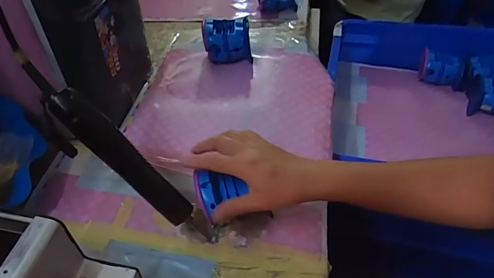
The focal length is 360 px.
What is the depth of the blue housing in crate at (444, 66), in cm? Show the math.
Endpoints: (420, 64), (463, 75)
True size ≈ 10.3 cm
Size in pixels = sqrt((463 - 420)^2 + (75 - 64)^2) = 44 px
Depth = focal length * true size / size in pixels = 360 * 10.3 / 44 = 84.3 cm
